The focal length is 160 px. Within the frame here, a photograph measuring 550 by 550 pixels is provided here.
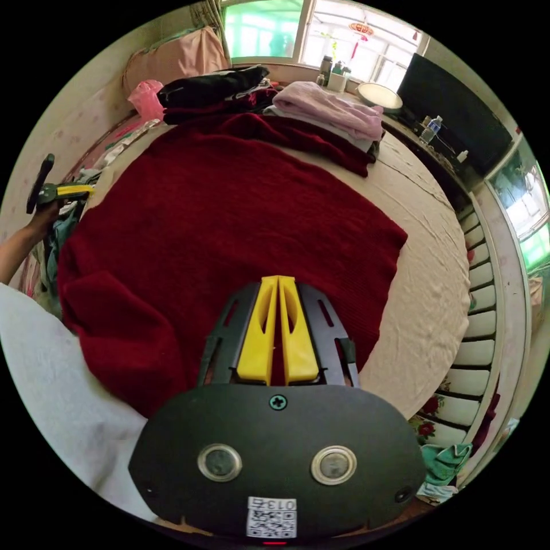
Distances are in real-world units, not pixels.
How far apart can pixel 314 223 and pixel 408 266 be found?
18.9 cm

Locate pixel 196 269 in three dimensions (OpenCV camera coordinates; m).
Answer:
(-0.095, -0.011, 0.178)

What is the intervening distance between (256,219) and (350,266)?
141 mm

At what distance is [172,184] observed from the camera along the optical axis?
21.1 cm

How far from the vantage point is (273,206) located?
213 millimetres

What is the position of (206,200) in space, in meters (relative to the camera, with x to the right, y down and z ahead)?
(-0.103, -0.116, 0.206)

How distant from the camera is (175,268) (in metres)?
0.18

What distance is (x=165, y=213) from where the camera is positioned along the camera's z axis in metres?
0.19

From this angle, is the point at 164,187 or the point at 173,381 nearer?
the point at 173,381

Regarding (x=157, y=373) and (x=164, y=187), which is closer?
(x=157, y=373)

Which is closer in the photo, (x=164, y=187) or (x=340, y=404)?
(x=340, y=404)

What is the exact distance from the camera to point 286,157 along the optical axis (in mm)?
242

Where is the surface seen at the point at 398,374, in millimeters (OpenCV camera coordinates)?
(185, 145, 172)

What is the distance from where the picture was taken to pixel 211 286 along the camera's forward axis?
17.5 cm

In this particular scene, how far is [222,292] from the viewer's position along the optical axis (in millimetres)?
174

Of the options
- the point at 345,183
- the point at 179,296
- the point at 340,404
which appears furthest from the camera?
the point at 345,183

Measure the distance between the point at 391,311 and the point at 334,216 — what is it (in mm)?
165

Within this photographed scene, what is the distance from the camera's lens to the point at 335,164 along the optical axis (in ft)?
0.90

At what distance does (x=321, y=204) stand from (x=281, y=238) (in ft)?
0.30

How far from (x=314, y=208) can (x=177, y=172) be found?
10.02 inches

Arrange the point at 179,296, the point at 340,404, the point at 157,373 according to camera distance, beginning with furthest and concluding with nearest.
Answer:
the point at 179,296, the point at 157,373, the point at 340,404

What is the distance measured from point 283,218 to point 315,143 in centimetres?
20.0

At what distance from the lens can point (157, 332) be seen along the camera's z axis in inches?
5.81
